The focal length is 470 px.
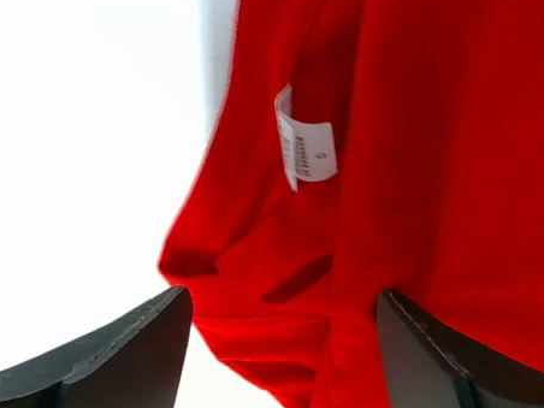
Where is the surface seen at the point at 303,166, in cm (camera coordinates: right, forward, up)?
(1.0, 14.0, 1.1)

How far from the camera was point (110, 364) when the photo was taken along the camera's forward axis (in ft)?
0.294

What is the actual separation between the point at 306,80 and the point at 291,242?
0.161 feet

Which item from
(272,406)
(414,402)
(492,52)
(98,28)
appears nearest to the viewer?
(414,402)

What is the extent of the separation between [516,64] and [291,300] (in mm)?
96

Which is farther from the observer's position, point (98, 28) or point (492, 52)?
point (98, 28)

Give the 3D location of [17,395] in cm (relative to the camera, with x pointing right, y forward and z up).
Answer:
(-3.6, 6.7, -2.7)

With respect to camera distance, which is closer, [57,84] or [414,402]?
[414,402]

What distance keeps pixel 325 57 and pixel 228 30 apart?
3.6 cm

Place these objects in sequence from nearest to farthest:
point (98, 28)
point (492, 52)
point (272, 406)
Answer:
point (492, 52) < point (98, 28) < point (272, 406)

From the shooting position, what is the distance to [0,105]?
0.595ft

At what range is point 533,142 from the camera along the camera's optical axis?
0.129 m

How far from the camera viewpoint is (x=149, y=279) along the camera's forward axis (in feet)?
0.674

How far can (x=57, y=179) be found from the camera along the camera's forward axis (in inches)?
7.54

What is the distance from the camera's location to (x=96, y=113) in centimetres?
17.5

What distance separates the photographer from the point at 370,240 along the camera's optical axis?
5.41 inches

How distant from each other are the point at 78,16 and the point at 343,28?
0.286 feet

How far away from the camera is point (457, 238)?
13.7 cm

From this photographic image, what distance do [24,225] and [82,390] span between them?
149 mm

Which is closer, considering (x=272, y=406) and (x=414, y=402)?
(x=414, y=402)

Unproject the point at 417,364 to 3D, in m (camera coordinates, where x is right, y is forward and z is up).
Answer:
(0.032, 0.100, -0.035)

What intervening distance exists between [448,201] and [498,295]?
35mm

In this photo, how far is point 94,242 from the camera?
0.202 m
